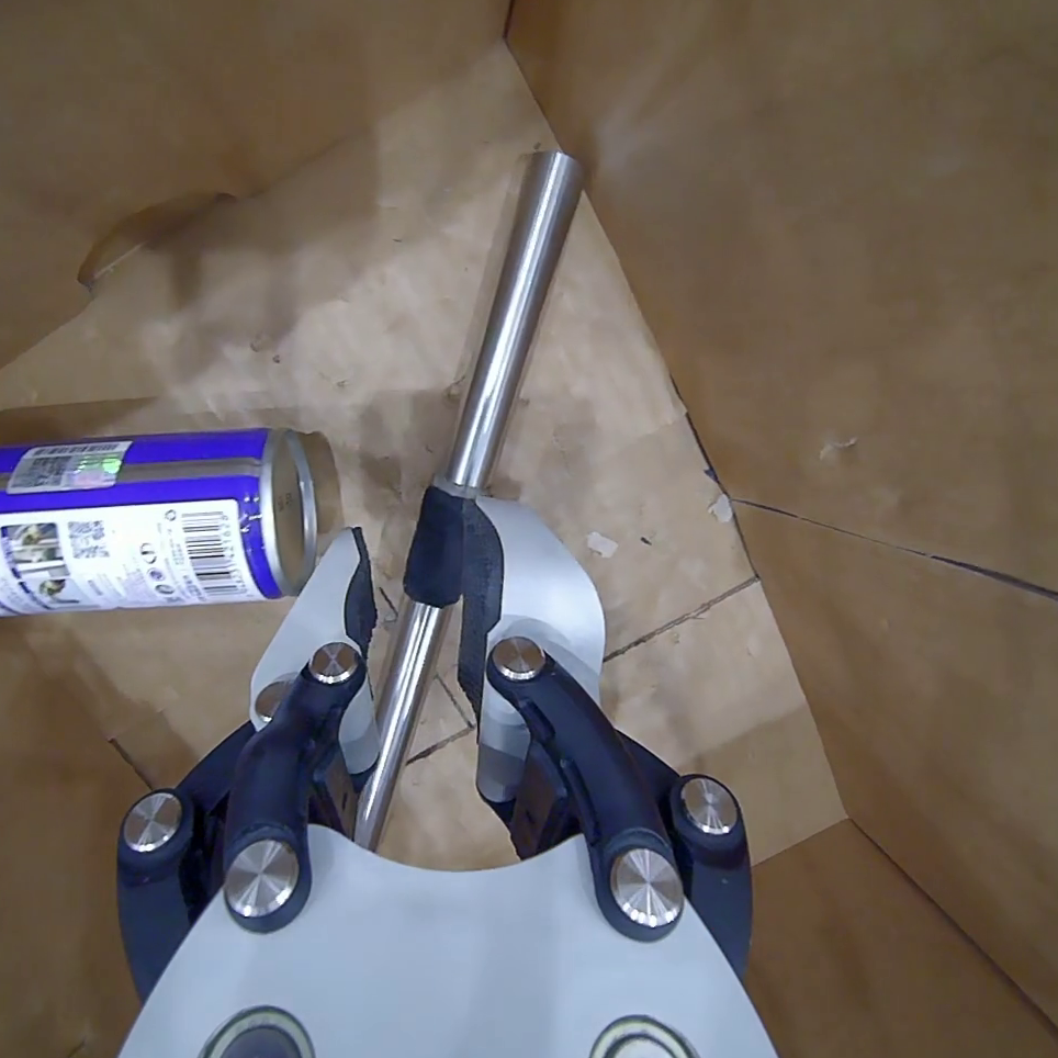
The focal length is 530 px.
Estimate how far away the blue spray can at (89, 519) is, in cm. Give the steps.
Real size ≈ 4.1 cm
Edges: (85, 439), (95, 609)
Size in the image = sqrt((95 - 85)^2 + (609 - 439)^2) = 170 px
Distance = focal length * real size / size in the image = 530 * 4.1 / 170 = 12.8 cm
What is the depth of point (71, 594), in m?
0.125
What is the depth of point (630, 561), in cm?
17.5
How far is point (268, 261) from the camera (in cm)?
14.8
